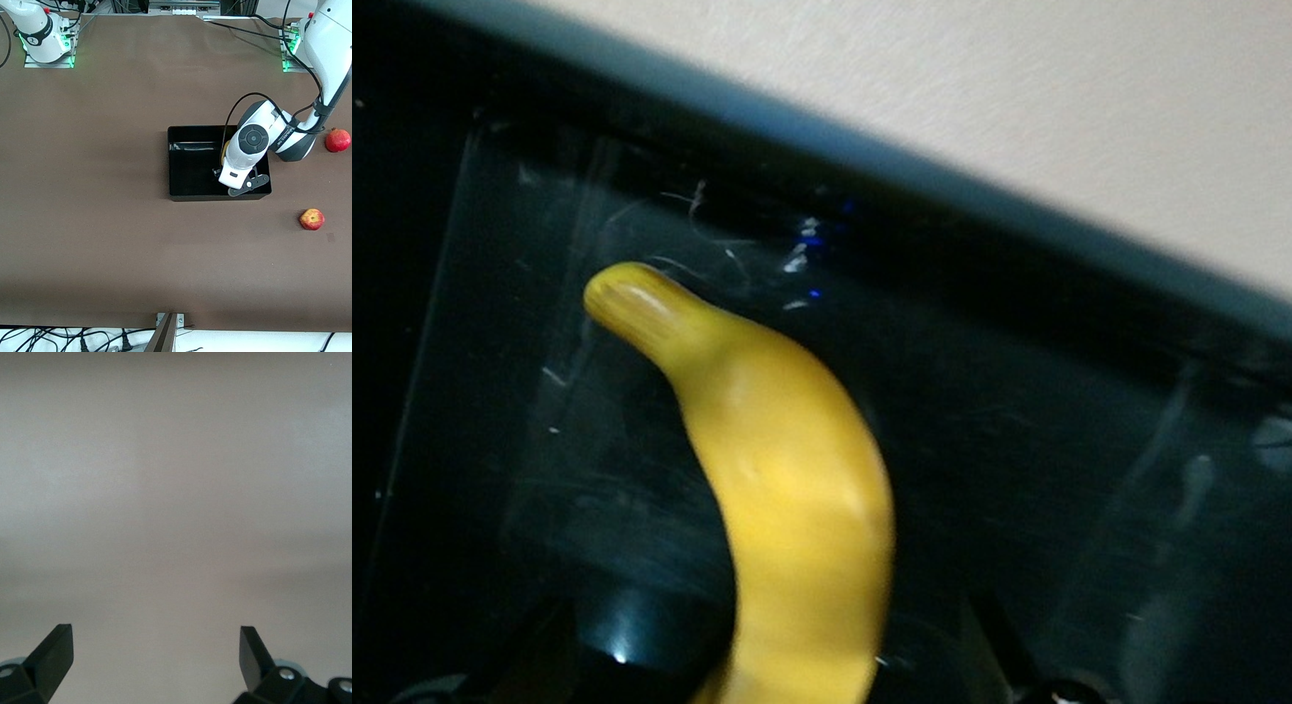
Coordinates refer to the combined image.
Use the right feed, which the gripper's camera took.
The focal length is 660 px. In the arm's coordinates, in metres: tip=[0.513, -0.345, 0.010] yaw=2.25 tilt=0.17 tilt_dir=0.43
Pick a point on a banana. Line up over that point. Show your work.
Banana: at (775, 490)
Spot straight below the gripper: (772, 607)
Offset right in the picture ≈ 0.004 m
Offset up in the picture ≈ 0.042 m
Picture right, in the arm's axes = (cos(yaw), sin(yaw)) = (cos(2.25), sin(2.25)) = (-0.628, 0.778)
Picture up, in the arm's axes = (-sin(yaw), cos(yaw)) = (-0.778, -0.628)
Move = offset right * picture right + offset up * picture up = 0.004 * (-0.628, 0.778) + 0.042 * (-0.778, -0.628) = (-0.035, -0.023) m
Goal = tip + move = (0.513, -0.345) + (-0.035, -0.023) = (0.478, -0.368) m
Length of the move = sqrt((-0.035)^2 + (-0.023)^2) = 0.042 m
Lined up before moving (within 0.02 m)? 0.042 >= 0.02, so no
